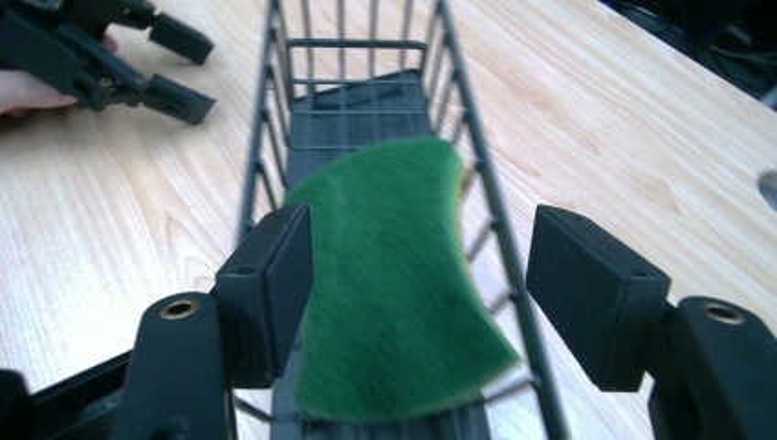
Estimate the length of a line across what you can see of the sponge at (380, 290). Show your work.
Physical size ≈ 9.7 cm
Edge pixels: (342, 161), (417, 416)
Size in the image = sqrt((417 - 342)^2 + (416 - 161)^2) = 266 px
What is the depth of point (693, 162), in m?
0.305
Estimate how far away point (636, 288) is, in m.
0.069
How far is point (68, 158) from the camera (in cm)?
25.7
